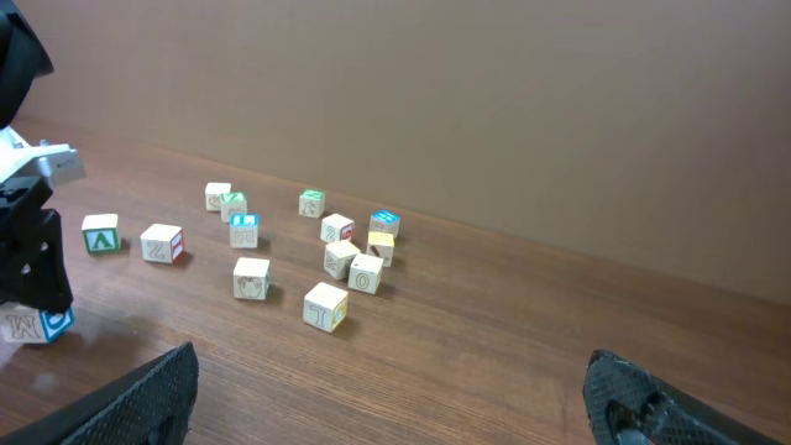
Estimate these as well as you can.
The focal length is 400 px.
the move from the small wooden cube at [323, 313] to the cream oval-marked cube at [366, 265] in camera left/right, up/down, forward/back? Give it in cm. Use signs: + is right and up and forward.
+3.5, +3.6, +6.4

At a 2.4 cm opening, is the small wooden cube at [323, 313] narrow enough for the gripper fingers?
no

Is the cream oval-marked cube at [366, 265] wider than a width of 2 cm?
yes

